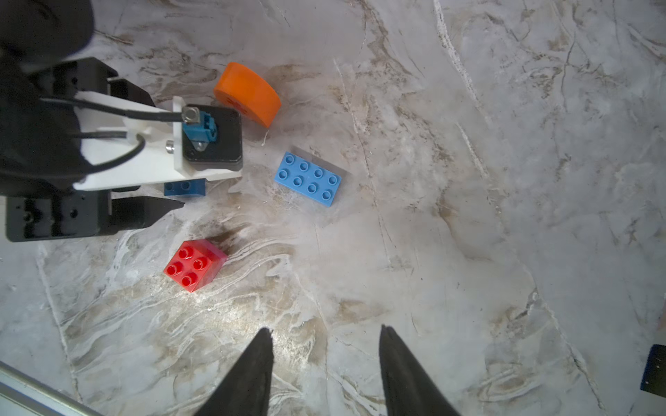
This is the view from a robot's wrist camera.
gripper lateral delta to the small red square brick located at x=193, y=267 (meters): 0.121 to the left
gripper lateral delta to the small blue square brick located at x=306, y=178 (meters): 0.024 to the left
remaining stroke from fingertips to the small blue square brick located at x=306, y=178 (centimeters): 16.5
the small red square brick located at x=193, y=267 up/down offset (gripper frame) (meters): 0.050 down
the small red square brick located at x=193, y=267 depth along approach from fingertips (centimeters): 9.9
